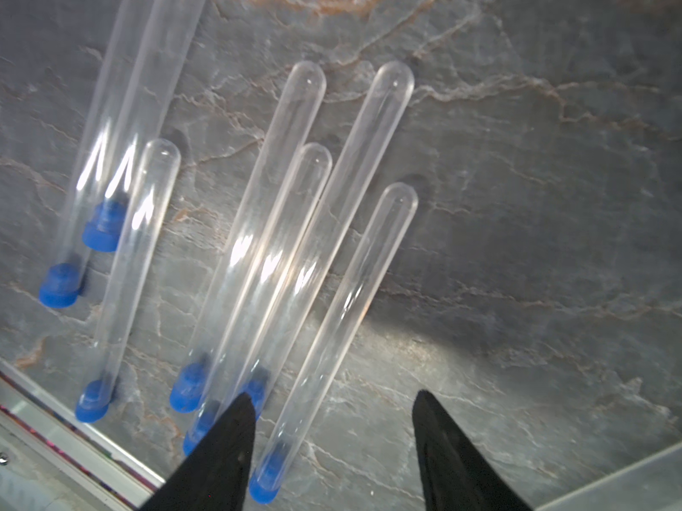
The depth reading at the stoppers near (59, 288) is 5.7in.
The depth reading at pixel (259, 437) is 6.1in.
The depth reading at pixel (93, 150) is 5.3in.
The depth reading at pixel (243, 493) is 3.5in.
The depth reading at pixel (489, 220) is 4.2in.
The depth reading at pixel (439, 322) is 4.7in.
